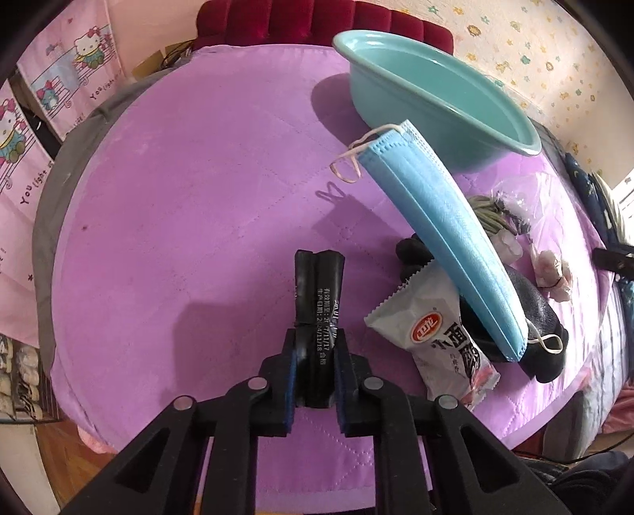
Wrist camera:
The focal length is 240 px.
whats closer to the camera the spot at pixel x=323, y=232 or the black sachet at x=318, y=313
The black sachet at x=318, y=313.
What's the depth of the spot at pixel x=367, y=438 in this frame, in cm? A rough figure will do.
14 centimeters.
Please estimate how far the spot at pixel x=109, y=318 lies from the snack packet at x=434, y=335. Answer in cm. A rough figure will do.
23 centimeters.
